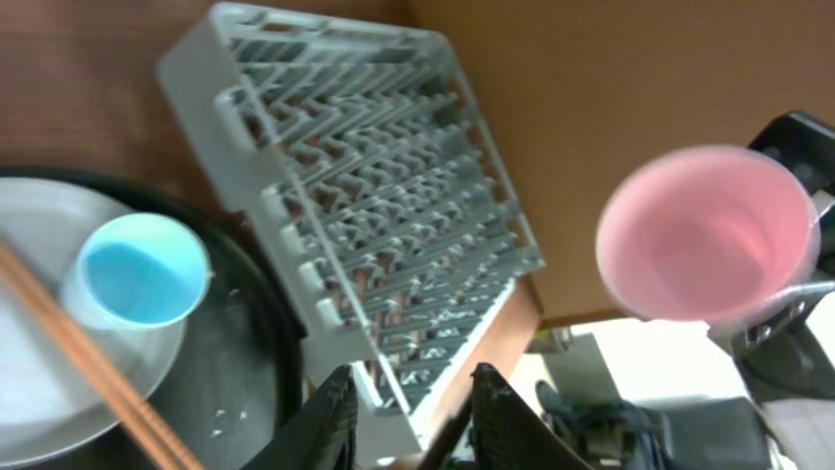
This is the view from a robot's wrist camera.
How far forward must the end effector still travel before its fingertips come level with the blue cup at (135, 285)? Reply in plain English. Answer: That'd be 196 millimeters.
If I wanted my jaws lined up with the blue cup at (135, 285), how far would I slide sideways? Reply in plain English. Answer: Should be 213 millimeters to the left.
how far is the pale plate at (56, 415) off the gripper centerline, left or right? Reply in plain English. Answer: Estimate: 245 millimeters to the left.
Would moving the gripper 70 millimeters in its pointing direction leave it still before the pale plate at (56, 415)? Answer: Yes.
